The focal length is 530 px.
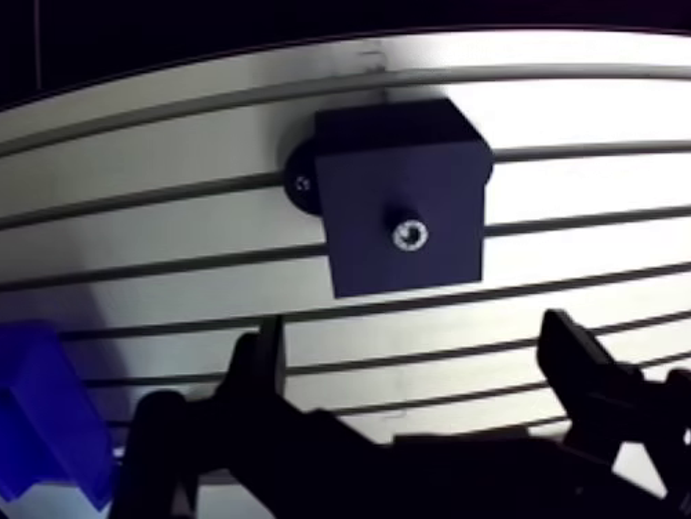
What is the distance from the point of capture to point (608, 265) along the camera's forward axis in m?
0.342

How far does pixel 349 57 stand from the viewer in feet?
0.859

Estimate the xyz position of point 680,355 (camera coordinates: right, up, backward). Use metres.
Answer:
(0.306, -0.086, -0.407)

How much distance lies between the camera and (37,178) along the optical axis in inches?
11.22

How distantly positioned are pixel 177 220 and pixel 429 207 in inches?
6.18

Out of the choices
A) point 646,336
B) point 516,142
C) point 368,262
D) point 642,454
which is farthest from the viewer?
point 642,454

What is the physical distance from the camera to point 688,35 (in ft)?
0.838

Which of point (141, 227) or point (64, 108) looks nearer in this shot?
point (64, 108)

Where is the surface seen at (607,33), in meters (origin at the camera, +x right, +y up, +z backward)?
(0.151, 0.128, -0.256)

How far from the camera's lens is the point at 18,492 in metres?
0.369

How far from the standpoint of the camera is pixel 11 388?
0.917 feet

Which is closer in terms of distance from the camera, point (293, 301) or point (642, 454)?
point (293, 301)

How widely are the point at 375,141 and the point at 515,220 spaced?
0.134 meters

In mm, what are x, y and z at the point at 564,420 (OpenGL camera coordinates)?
(199, -144, -433)

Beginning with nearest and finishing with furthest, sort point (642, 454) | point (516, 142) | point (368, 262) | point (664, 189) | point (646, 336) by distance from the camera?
1. point (368, 262)
2. point (516, 142)
3. point (664, 189)
4. point (646, 336)
5. point (642, 454)

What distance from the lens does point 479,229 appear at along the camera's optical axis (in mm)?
241

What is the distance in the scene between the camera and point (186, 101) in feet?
0.907

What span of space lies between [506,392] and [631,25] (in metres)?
0.290

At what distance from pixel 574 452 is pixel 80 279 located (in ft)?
1.091

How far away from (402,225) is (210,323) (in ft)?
0.609

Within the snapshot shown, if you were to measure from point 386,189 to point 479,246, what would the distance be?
2.15 inches

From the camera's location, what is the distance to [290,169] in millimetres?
284

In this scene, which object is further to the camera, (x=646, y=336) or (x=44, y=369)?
(x=646, y=336)
